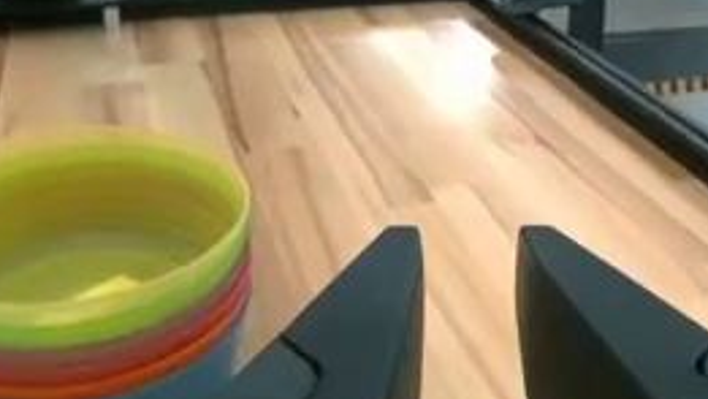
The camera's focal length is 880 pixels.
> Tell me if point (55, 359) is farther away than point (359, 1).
No.
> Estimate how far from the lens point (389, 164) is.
It's about 51.8 centimetres away.
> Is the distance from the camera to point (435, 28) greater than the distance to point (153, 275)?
Yes.
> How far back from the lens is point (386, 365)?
7.2 centimetres from the camera.
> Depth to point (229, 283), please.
The depth is 30.1 centimetres.
